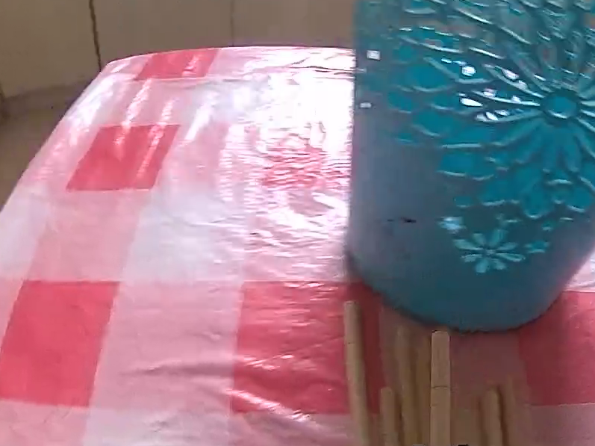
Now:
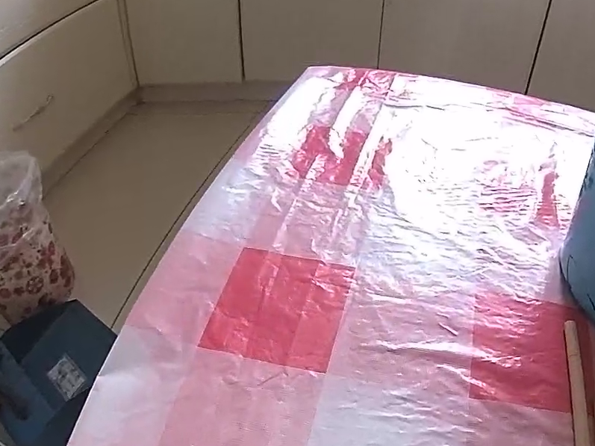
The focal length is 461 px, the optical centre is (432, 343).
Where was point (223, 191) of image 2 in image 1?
[9, 223]
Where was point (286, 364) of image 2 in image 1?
[56, 404]
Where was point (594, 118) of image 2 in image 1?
hidden
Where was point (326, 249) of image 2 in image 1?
[93, 266]
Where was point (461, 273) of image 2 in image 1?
[228, 265]
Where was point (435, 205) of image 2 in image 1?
[210, 191]
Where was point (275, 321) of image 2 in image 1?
[47, 357]
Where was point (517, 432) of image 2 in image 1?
out of view
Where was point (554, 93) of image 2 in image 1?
hidden
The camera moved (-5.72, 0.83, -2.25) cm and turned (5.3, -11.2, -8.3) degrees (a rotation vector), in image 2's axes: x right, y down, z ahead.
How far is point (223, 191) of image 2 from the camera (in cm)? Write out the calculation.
Same point in image 1: (9, 223)
Lens distortion: too large to triangulate
Depth ≈ 21.3 cm
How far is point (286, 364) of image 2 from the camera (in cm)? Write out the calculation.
Same point in image 1: (56, 404)
Lens distortion: too large to triangulate
Depth ≈ 17.0 cm
